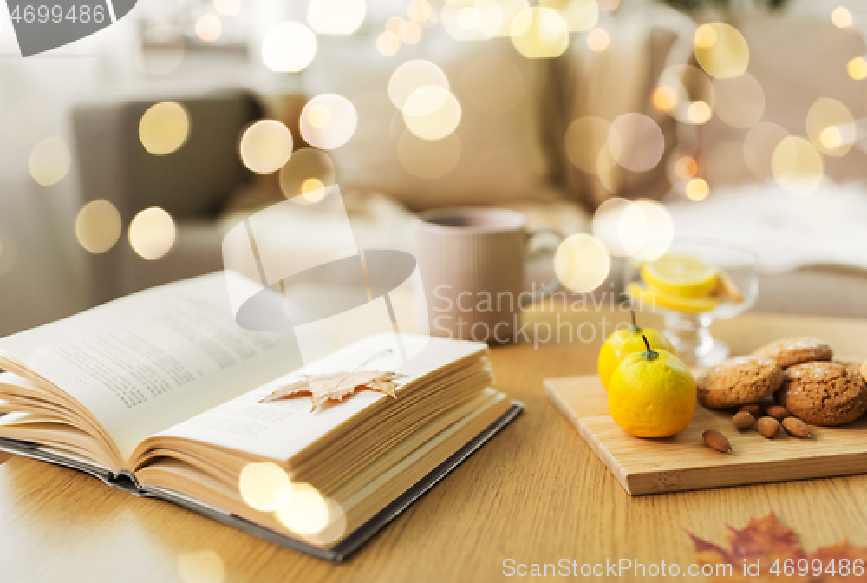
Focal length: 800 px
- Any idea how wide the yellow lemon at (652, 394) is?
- 4.9 cm
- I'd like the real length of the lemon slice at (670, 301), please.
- 6.7 cm
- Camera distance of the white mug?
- 60.9 cm
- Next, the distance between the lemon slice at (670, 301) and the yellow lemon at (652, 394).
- 17.0 cm
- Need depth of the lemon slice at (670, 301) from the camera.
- 59.1 cm
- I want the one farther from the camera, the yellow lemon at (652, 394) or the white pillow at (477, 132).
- the white pillow
